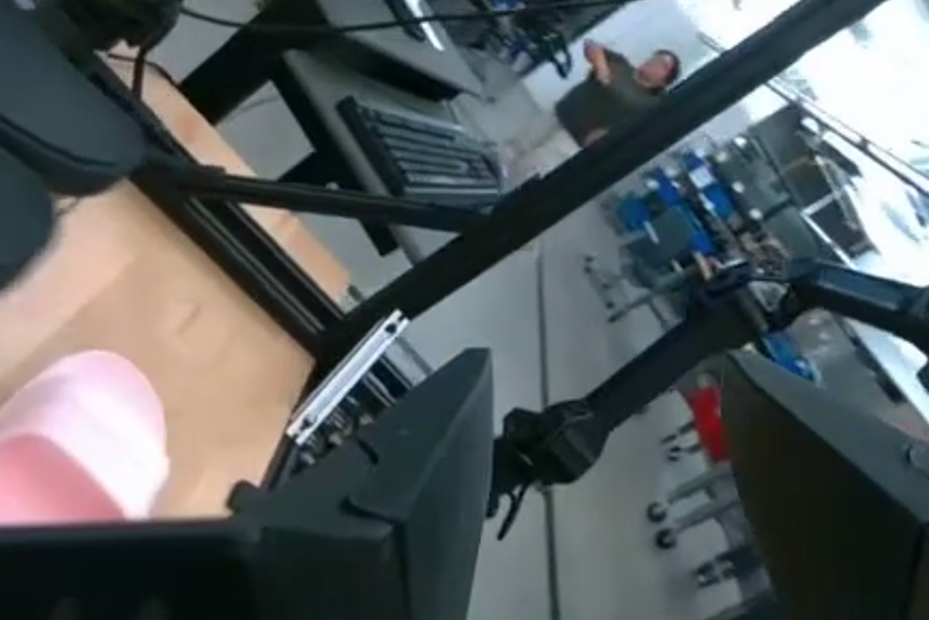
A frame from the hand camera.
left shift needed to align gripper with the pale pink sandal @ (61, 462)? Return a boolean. True
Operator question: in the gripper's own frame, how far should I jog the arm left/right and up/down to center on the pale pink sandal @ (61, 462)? You'd move 27.7 centimeters left and 17.1 centimeters down.
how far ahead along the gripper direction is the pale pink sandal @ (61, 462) That'd be 21.5 centimeters.
